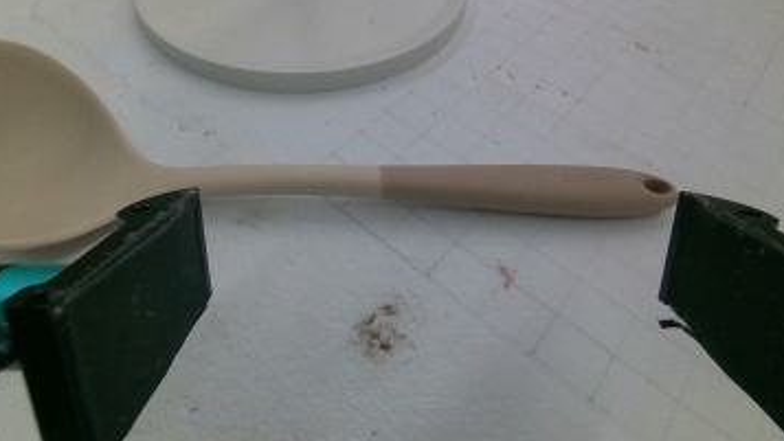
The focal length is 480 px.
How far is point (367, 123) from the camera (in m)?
0.243
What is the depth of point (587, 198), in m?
0.204
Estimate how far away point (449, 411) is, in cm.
16.3
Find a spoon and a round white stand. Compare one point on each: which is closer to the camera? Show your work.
Spoon: at (31, 165), depth ≈ 20.0 cm
Round white stand: at (271, 29), depth ≈ 27.0 cm
Comparison: 20.0 < 27.0
Answer: spoon
